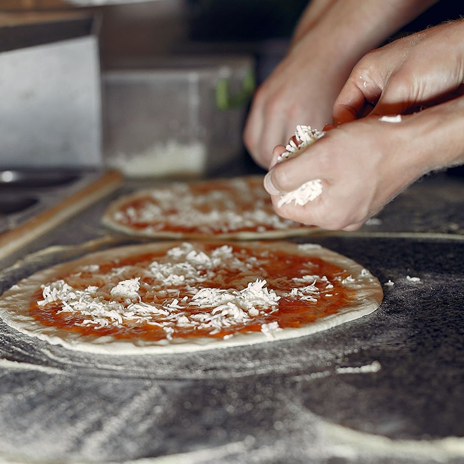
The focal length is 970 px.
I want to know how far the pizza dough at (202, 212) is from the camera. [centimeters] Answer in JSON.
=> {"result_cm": 106.4}
